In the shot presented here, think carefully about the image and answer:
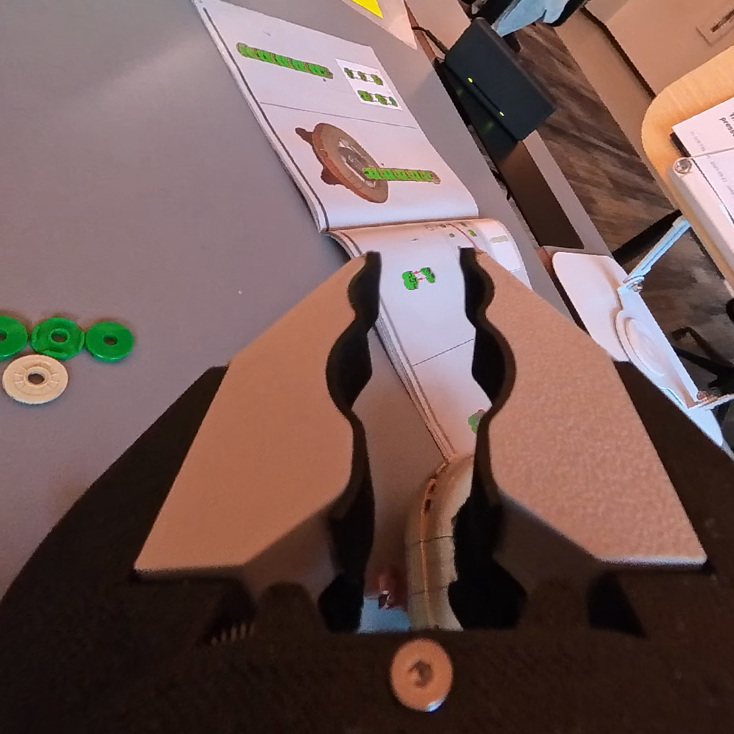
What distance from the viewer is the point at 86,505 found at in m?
0.08

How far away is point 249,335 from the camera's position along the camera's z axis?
25.3cm

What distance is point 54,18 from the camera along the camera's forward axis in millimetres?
269

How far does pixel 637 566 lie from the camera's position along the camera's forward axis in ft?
0.21

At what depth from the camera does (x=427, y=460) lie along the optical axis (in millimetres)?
280

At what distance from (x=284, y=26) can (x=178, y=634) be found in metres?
0.44

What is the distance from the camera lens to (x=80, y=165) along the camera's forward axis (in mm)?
241

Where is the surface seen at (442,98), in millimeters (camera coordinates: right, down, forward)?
(80, -274, 503)

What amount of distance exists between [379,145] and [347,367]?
33.6cm

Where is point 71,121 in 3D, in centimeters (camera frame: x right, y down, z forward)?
(-13.2, -11.4, 24.8)

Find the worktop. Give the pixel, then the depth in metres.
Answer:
(2, 116), 0.230 metres

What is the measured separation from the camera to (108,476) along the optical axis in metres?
0.08

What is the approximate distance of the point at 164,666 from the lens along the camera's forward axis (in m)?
0.06

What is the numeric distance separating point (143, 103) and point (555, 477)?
291 mm
